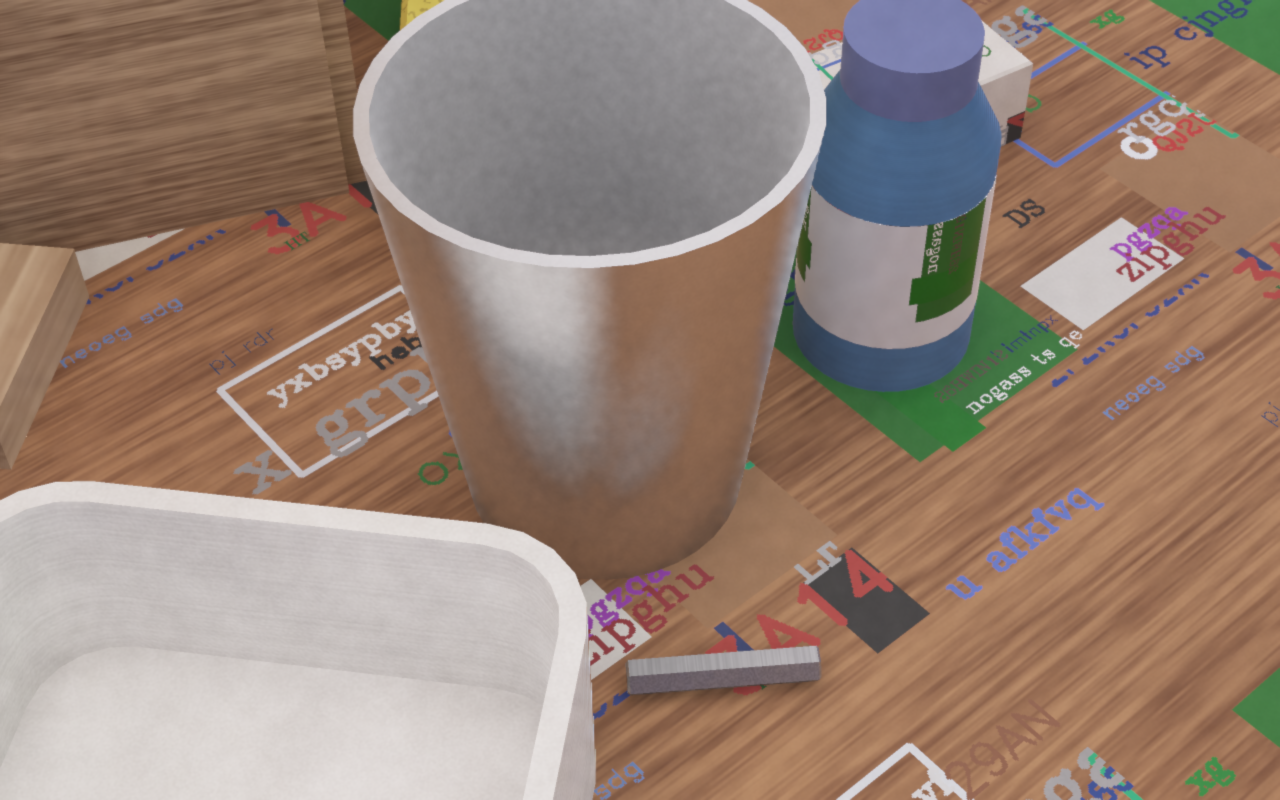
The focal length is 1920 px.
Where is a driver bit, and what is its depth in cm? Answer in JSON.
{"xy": [723, 670], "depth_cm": 40.1}
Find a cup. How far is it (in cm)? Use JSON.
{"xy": [595, 161], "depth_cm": 42.4}
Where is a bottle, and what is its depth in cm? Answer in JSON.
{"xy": [898, 198], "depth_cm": 41.7}
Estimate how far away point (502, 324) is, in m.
0.355
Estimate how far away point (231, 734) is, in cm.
39.6
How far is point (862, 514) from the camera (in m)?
0.437
